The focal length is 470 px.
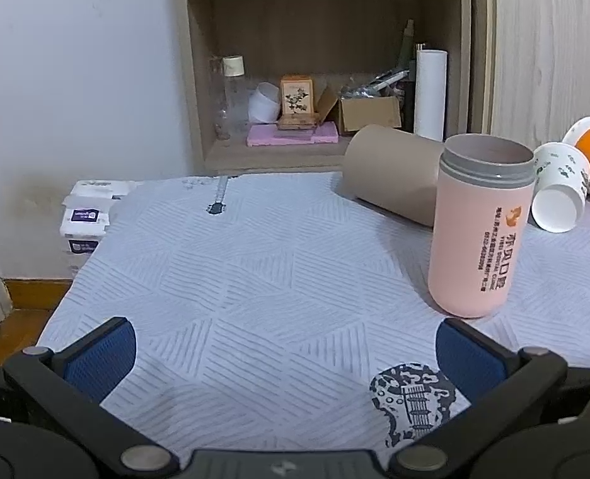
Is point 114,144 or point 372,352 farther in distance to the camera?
point 114,144

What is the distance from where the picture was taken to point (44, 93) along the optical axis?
1.073 m

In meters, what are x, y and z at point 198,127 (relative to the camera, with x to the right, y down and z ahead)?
(-0.170, -0.196, 0.801)

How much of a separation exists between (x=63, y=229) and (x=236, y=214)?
2.124 feet

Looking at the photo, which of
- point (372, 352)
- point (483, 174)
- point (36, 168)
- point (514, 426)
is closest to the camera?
point (514, 426)

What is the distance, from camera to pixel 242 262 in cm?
38.0

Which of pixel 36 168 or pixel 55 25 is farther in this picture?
pixel 36 168

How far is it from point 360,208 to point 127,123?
2.862 feet

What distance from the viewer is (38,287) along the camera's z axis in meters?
1.382

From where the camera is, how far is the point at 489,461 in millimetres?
58

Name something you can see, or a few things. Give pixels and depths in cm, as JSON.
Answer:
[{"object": "brown cup", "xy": [392, 183], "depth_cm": 41.2}, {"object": "white patterned paper cup", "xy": [559, 192], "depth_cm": 38.4}, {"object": "white-clothed table", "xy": [275, 277], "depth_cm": 36.2}, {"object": "pink cup", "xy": [477, 227], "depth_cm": 26.4}]

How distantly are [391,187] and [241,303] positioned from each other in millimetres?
175

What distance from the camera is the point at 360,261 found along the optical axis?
0.376 metres

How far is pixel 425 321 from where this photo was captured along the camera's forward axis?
31.0cm

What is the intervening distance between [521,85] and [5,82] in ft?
4.015

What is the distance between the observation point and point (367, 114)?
888mm

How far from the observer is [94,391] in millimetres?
111

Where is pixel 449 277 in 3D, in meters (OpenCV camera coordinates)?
(0.100, 0.025, 0.294)
